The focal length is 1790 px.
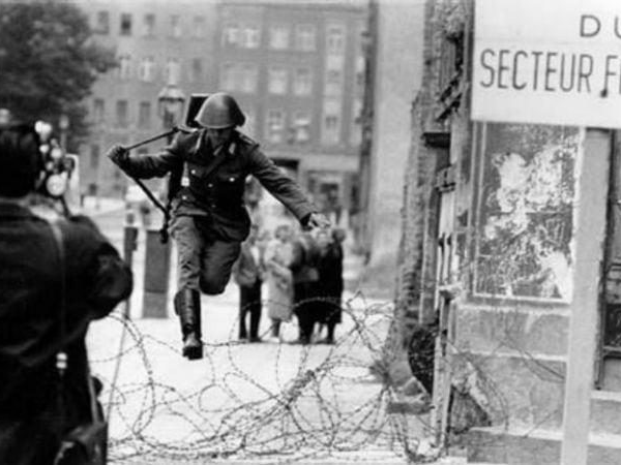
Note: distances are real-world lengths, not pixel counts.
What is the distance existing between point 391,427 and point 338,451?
2.62 ft

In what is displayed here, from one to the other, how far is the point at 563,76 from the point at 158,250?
21110mm

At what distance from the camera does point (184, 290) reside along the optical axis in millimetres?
9731

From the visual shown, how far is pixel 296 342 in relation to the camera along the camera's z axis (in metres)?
20.3

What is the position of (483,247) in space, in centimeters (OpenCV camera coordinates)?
(108, 9, 1118)

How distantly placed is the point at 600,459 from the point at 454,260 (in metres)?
1.94

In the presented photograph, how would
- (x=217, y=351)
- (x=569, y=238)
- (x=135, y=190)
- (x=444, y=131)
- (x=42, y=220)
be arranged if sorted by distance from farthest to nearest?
1. (x=135, y=190)
2. (x=217, y=351)
3. (x=444, y=131)
4. (x=569, y=238)
5. (x=42, y=220)

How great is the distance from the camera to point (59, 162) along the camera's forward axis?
6044 mm

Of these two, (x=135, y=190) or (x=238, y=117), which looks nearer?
(x=238, y=117)

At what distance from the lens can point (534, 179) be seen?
435 inches

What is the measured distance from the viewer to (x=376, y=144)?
133ft

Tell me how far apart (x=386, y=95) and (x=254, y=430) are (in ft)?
95.8

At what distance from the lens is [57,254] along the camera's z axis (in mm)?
5783

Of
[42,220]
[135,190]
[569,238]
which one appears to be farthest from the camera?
[135,190]

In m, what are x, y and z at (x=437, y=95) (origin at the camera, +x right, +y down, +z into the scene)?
(1.19, -1.29, 16.93)

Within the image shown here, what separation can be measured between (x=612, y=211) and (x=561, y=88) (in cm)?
496

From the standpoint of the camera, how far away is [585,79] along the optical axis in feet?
21.1

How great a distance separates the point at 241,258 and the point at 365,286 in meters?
12.3

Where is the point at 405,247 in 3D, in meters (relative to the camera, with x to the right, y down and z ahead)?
(0.96, 0.15, 18.18)

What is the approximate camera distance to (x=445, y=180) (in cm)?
1441

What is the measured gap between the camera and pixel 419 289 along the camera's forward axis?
16.5 meters

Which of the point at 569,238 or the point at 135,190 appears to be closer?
the point at 569,238

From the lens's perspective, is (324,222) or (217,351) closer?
(324,222)
